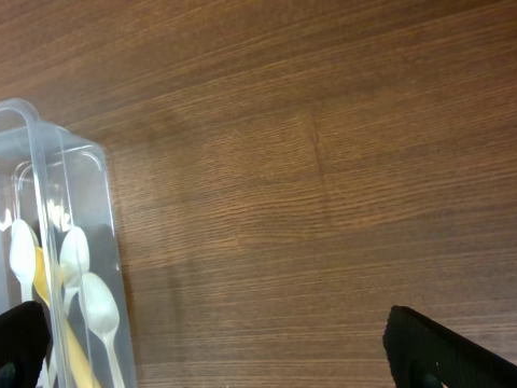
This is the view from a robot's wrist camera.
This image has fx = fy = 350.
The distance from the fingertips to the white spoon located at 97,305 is 9.6 inches.
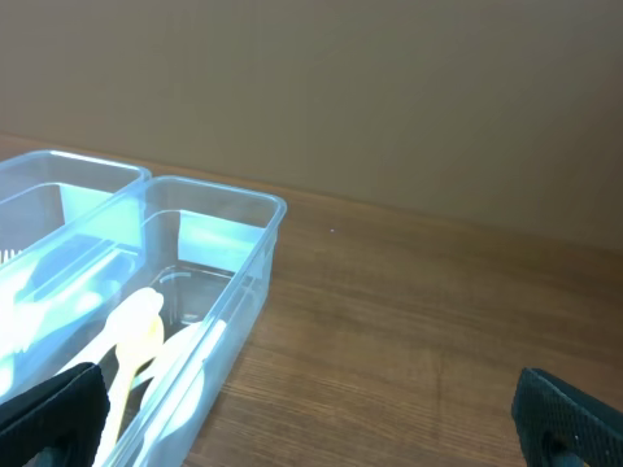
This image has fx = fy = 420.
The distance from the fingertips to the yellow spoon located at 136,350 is 10.4 inches.
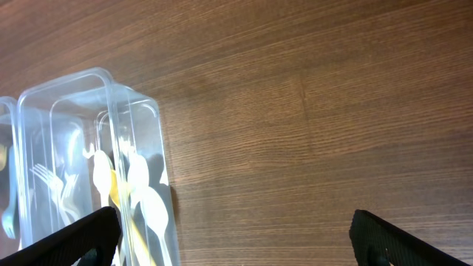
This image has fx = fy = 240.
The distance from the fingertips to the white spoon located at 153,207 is 9.6 inches.
